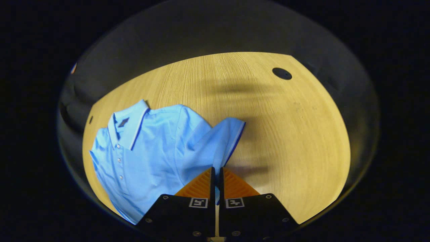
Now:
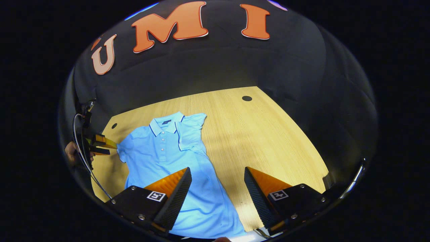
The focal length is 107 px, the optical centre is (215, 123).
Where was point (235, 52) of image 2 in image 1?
out of view
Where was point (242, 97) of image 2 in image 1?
[273, 70]
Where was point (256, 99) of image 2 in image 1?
[298, 78]
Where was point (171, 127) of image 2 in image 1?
[126, 137]
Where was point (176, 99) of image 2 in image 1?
[151, 70]
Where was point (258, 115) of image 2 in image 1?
[308, 121]
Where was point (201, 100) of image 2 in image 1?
[187, 69]
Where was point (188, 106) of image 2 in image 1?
[161, 84]
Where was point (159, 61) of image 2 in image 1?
out of view
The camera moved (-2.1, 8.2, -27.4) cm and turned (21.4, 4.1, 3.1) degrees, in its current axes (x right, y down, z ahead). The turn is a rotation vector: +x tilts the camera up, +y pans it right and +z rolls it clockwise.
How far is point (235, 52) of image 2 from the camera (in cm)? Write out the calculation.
Match in image 1: out of view, so can't triangulate
Estimated depth ≈ 39.9 cm
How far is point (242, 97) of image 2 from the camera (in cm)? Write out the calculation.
Match in image 1: (273, 70)
Lens distortion: too large to triangulate
Estimated depth ≈ 53.4 cm
